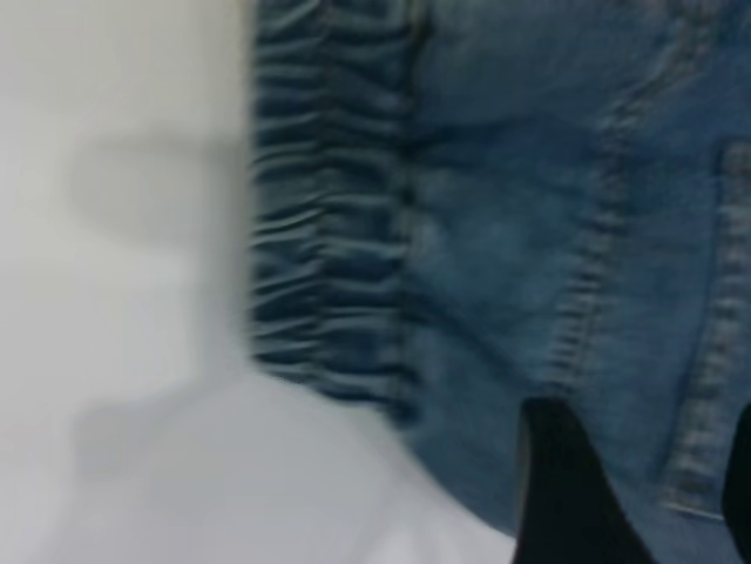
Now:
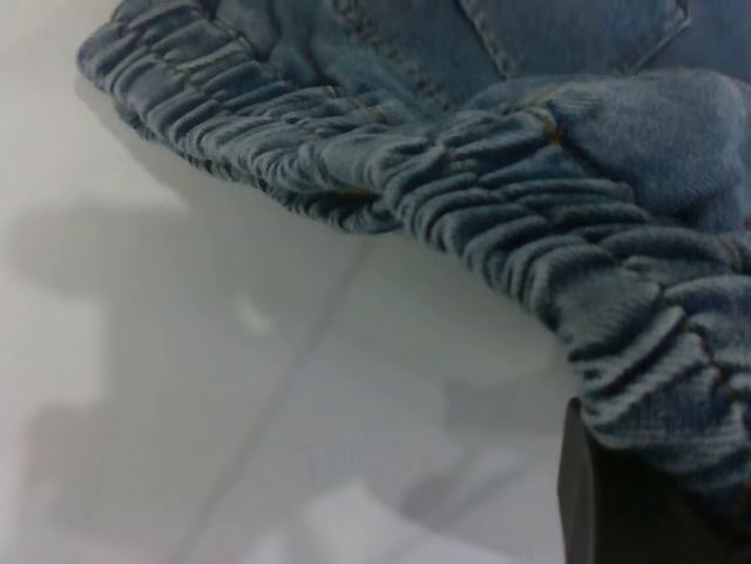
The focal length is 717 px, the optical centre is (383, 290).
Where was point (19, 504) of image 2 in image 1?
out of view
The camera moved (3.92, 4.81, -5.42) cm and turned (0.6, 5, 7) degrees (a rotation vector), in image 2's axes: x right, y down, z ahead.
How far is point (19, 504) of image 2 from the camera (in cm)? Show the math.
Match in image 1: out of view, so can't triangulate
Estimated depth ≈ 25.1 cm
